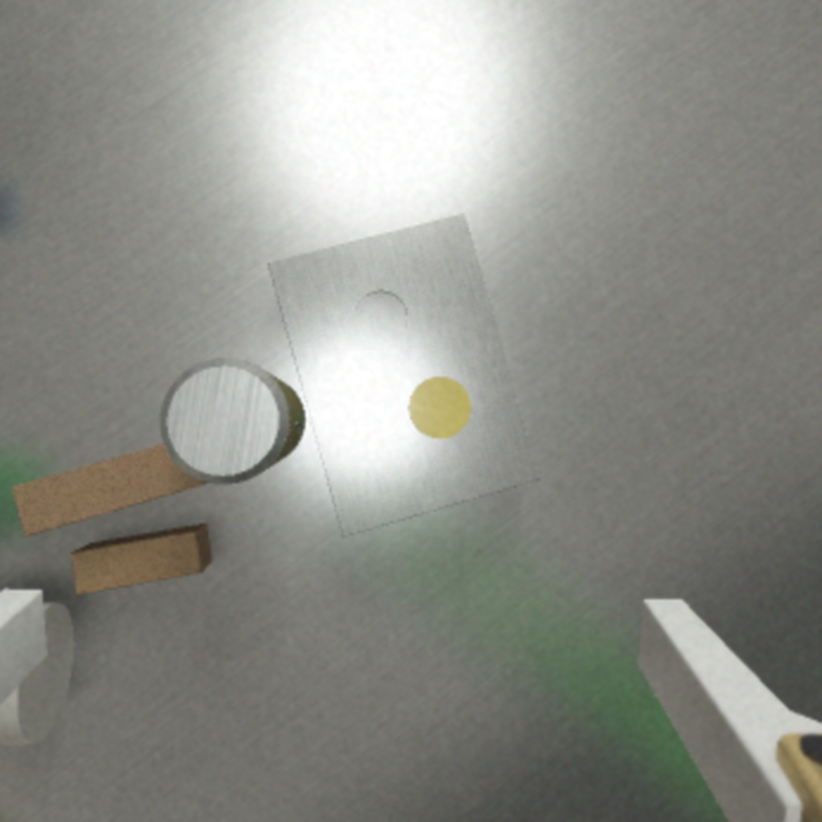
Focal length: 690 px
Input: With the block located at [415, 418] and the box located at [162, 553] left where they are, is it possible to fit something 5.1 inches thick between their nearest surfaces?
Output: nope
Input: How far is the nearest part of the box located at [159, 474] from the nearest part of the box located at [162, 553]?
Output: about 0.6 inches
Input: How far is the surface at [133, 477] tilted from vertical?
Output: about 90 degrees
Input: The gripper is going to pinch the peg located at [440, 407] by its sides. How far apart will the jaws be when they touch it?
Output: about 1.3 inches
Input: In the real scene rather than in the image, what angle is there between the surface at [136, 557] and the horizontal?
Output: about 0 degrees
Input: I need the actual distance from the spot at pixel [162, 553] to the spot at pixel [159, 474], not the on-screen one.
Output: about 2.1 inches
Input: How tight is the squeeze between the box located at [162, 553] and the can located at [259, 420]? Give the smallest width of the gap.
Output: about 1.7 inches
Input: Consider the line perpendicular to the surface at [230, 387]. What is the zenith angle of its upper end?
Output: about 0 degrees
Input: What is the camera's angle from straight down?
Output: about 5 degrees
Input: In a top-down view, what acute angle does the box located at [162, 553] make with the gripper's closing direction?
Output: about 10 degrees
